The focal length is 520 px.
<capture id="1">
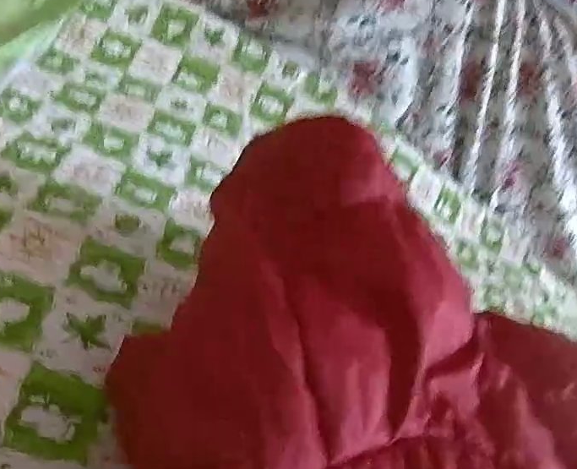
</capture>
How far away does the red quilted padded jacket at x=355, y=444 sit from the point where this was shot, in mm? 154 mm
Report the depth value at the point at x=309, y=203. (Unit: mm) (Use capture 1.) 220 mm
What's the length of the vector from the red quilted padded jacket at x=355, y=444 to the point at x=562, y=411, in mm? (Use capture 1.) 190 mm
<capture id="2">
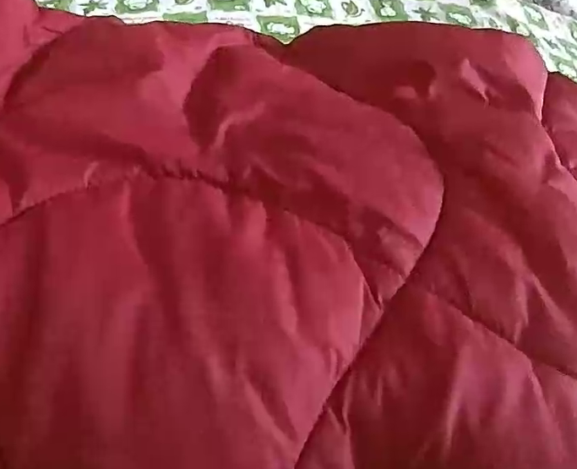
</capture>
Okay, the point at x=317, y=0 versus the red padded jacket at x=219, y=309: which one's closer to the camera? The red padded jacket at x=219, y=309
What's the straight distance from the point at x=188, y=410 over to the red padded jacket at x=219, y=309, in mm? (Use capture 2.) 27 mm
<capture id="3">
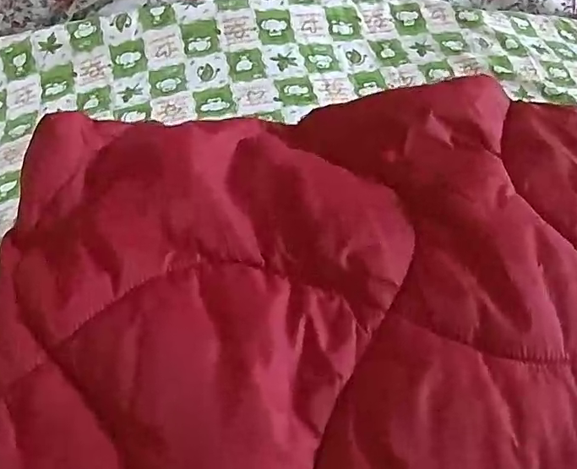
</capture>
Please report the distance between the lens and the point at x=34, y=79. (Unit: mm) 513 mm
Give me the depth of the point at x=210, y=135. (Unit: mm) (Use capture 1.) 452 mm
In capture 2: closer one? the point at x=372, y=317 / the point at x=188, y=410 The point at x=188, y=410
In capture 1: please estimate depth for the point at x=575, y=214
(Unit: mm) 666 mm
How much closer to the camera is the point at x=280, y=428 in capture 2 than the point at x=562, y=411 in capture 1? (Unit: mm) 162 mm
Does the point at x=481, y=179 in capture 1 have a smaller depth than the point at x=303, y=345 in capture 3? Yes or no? No
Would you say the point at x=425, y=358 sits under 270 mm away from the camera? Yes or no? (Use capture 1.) Yes
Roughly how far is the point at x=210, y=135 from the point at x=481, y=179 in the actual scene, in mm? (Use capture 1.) 360 mm
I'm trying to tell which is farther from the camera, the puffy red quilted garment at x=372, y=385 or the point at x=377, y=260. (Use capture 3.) The point at x=377, y=260
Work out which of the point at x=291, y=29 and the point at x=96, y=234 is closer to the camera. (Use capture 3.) The point at x=96, y=234
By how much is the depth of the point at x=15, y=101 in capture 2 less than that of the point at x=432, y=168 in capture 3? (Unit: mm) 100 mm
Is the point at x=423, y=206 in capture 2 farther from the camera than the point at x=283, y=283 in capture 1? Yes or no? No
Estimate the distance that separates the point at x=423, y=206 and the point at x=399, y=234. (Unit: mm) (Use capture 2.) 16 mm
